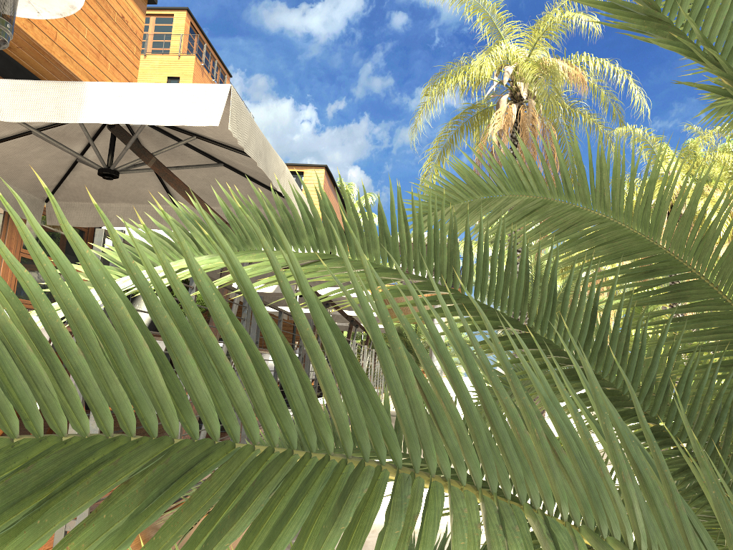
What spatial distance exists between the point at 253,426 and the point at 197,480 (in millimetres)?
108

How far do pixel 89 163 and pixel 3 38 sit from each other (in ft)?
5.33

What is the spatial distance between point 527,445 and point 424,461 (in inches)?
47.3

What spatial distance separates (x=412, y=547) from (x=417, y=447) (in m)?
2.27

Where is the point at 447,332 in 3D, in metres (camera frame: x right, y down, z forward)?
(0.10, 0.09, 0.82)

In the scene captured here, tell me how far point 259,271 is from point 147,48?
114ft

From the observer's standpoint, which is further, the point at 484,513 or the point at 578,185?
the point at 578,185

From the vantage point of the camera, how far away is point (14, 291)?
18.6 ft

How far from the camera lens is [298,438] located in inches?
91.2

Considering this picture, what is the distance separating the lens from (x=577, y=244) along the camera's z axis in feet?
7.10

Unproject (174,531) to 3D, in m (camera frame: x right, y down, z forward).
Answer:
(-0.13, 0.18, 0.43)

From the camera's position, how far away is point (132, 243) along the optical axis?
190cm

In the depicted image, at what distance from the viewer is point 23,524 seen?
1.32ft

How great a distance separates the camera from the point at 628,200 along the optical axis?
2108mm

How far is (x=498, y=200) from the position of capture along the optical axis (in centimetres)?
261

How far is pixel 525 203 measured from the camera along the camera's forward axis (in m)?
2.49

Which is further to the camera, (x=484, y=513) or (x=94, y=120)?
(x=94, y=120)

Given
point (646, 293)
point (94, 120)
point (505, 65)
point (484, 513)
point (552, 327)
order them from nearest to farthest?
point (484, 513) → point (552, 327) → point (646, 293) → point (94, 120) → point (505, 65)

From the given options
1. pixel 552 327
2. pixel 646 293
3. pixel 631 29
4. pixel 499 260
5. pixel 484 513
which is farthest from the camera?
pixel 646 293

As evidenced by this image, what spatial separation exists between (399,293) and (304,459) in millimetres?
876

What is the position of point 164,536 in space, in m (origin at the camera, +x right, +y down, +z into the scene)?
(-0.13, 0.18, 0.42)

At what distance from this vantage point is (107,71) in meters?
6.09

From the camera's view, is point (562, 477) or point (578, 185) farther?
point (578, 185)
